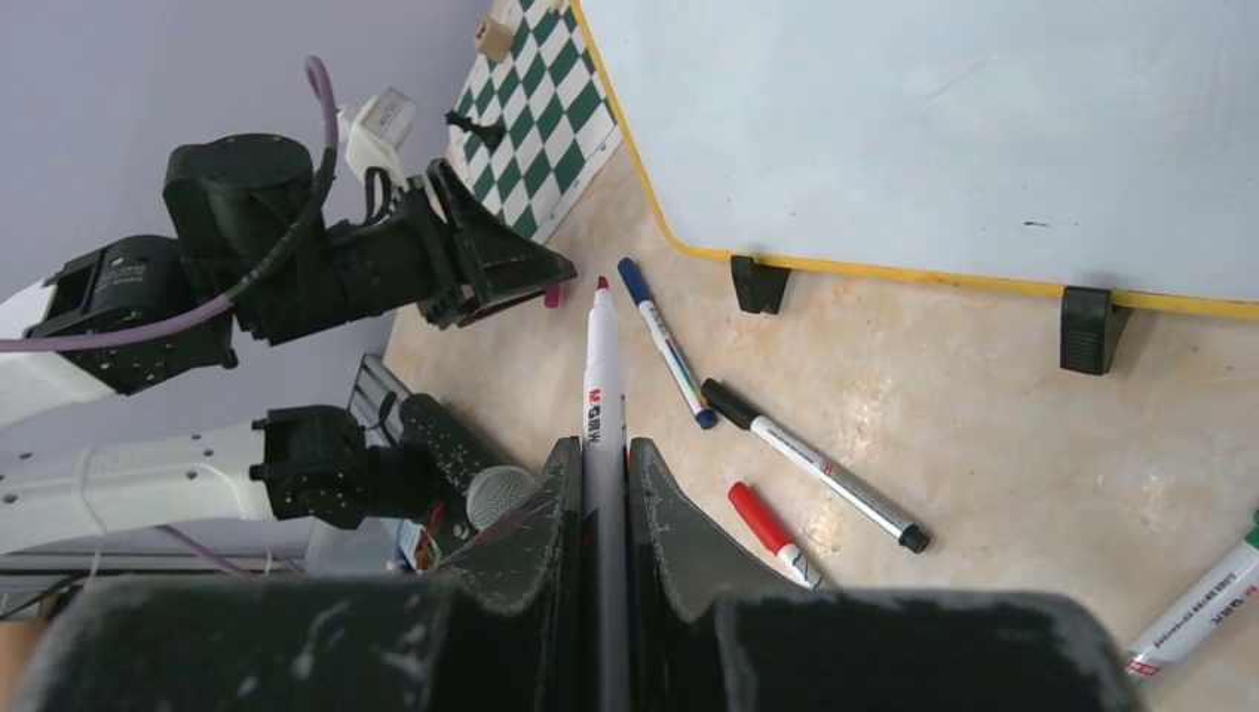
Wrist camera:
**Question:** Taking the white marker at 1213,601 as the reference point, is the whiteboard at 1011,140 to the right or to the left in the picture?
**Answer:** left

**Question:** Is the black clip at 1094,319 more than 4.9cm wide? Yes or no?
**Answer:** no

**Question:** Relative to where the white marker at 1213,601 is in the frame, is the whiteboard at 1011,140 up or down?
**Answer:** up

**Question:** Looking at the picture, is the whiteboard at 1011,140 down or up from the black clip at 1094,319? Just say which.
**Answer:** up

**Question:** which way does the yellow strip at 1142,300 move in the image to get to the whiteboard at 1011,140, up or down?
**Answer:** up

